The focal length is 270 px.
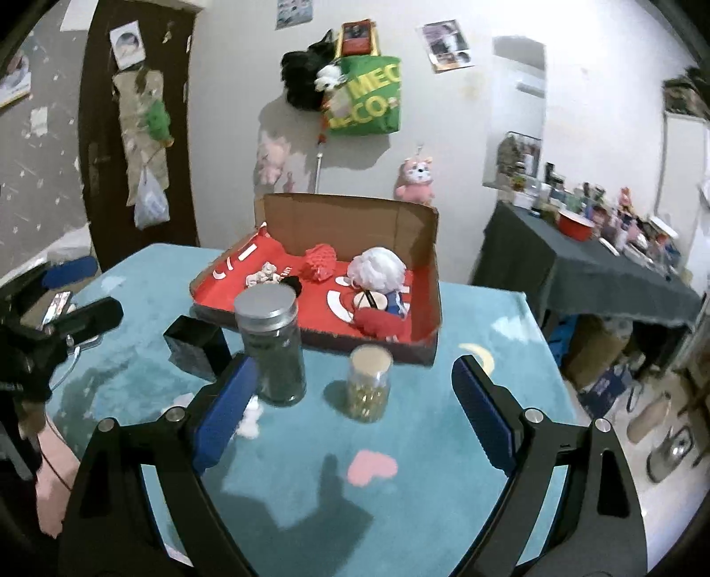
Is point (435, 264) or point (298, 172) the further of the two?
point (298, 172)

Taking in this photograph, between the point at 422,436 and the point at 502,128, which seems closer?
the point at 422,436

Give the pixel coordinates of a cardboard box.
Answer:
[425,270]

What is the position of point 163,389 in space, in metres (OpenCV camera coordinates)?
(-0.233, 0.130, 0.260)

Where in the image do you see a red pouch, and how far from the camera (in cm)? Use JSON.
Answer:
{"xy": [377, 321], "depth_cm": 35.8}

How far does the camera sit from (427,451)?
0.740 feet

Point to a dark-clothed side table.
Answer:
[598, 270]

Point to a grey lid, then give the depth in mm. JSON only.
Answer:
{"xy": [266, 302], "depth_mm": 224}

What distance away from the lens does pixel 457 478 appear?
19.5 cm

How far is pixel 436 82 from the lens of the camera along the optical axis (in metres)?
0.973

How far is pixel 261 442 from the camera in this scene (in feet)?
0.742

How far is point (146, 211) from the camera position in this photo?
3.491ft

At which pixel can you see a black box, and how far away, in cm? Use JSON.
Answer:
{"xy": [195, 346], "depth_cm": 25.1}

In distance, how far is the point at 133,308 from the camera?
0.386m

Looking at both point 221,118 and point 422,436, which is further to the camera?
point 221,118

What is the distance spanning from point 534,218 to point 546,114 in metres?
0.585

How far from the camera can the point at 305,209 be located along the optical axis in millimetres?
526

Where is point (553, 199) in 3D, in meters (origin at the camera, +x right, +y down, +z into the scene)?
(0.870, -0.361, 0.916)

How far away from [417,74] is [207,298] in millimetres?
1264

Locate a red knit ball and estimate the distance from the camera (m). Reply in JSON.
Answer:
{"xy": [320, 262], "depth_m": 0.467}

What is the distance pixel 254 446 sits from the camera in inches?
8.72

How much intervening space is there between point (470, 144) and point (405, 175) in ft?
1.192

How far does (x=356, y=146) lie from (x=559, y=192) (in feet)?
3.181
